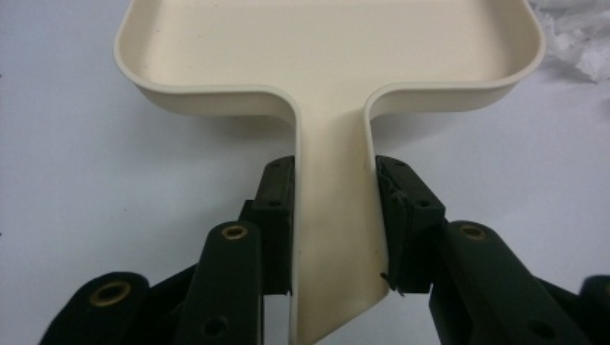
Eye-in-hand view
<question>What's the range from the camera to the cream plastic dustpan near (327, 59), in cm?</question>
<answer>Approximately 14.3 cm.</answer>
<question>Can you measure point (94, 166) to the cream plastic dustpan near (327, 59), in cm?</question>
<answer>Roughly 15.3 cm.</answer>
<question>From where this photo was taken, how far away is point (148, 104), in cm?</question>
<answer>It's 20.8 cm away.</answer>
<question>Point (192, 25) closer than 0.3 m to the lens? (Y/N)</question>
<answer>Y.</answer>
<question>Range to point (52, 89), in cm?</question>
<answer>I'd estimate 21.6 cm.</answer>
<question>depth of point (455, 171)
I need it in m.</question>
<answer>0.184 m.</answer>
